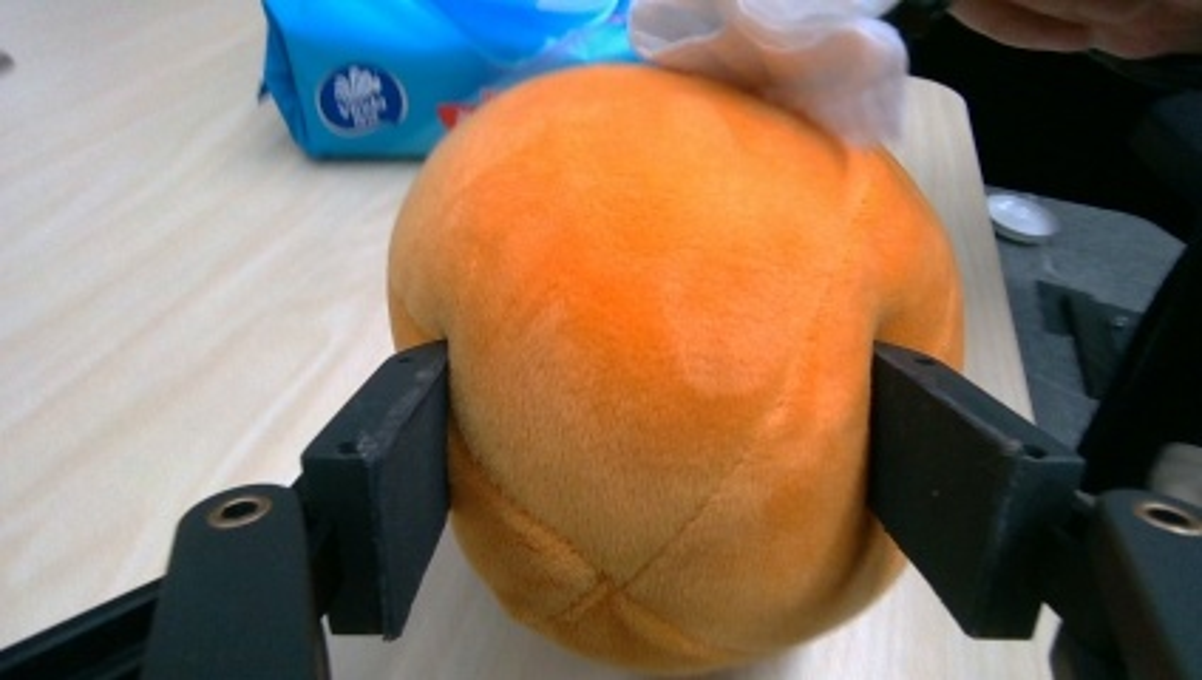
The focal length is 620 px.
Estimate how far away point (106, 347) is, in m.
0.195
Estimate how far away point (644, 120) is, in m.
0.101
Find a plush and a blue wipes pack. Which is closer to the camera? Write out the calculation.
Plush: pixel (664, 256), depth ≈ 7.7 cm
Blue wipes pack: pixel (381, 66), depth ≈ 24.7 cm
Comparison: 7.7 < 24.7
Closer to the camera: plush
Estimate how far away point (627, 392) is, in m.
0.074
